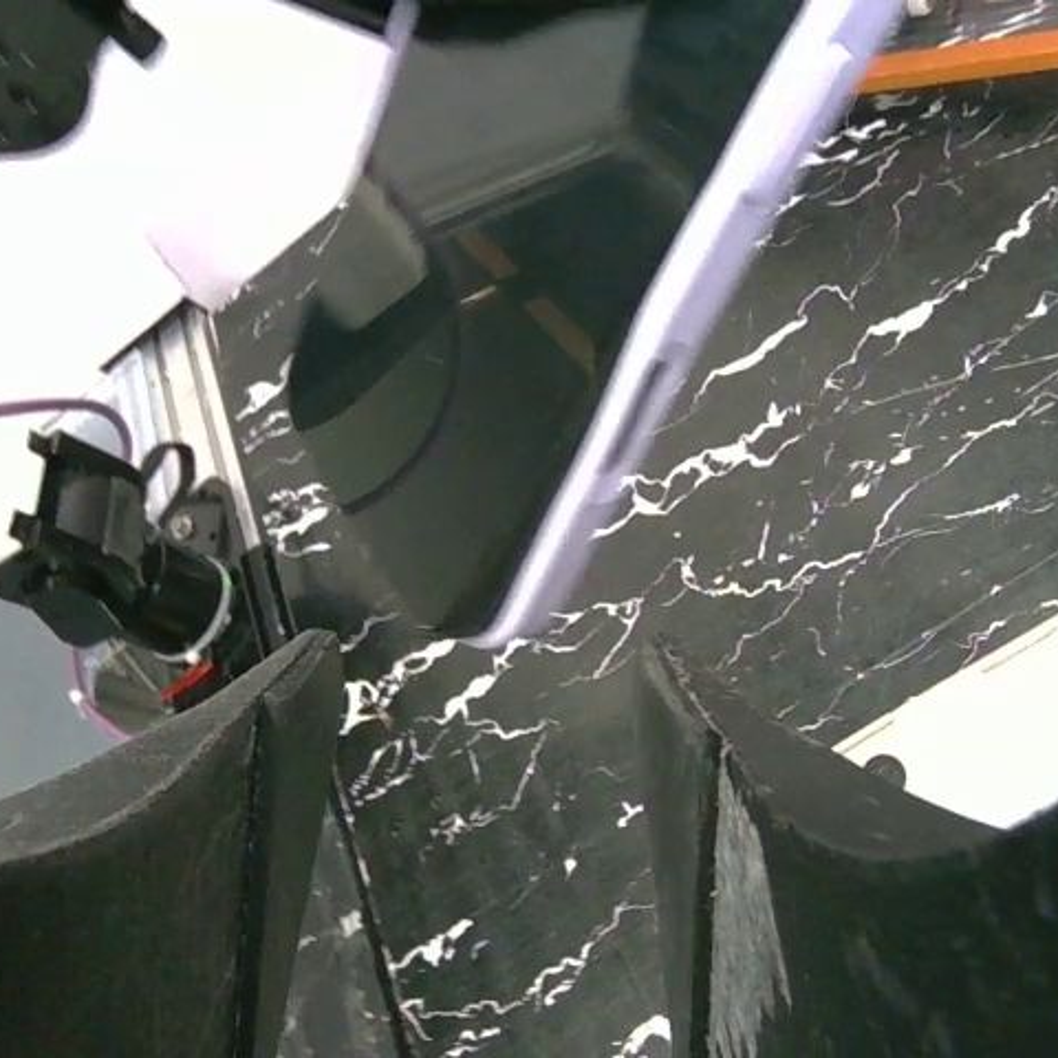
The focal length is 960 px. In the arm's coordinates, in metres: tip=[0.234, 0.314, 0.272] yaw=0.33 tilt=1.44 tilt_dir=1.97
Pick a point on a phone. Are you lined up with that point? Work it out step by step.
Phone: pixel (591, 144)
Where the gripper would land if lowered straight down: (482, 651)
Offset right in the image ≈ 0.043 m
Offset up in the image ≈ 0.043 m
Image right, in the arm's axes = (cos(yaw), sin(yaw)) = (cos(0.33), sin(0.33)) = (0.946, 0.324)
Image up, in the arm's axes = (-sin(yaw), cos(yaw)) = (-0.324, 0.946)
Move = offset right × image right + offset up × image up = 0.043 × (0.946, 0.324) + 0.043 × (-0.324, 0.946) = (0.027, 0.055) m
Goal = tip + move = (0.234, 0.314) + (0.027, 0.055) = (0.261, 0.369) m
Distance to move = √(0.027² + 0.055²) = 0.061 m
Lined up (within 0.02 m)? 0.061 ≥ 0.02, so no
